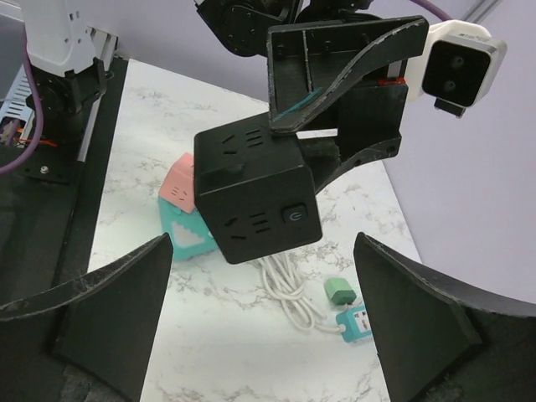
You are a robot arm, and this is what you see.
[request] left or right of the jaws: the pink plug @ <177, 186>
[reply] left
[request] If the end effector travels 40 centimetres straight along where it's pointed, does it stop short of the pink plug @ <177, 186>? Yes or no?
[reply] no
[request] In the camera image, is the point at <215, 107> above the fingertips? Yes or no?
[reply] yes
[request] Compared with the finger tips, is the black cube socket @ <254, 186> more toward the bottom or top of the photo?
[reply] top
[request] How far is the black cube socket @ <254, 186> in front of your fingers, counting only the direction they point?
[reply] about 2.5 centimetres
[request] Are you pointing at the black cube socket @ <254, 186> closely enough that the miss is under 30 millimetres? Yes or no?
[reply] yes
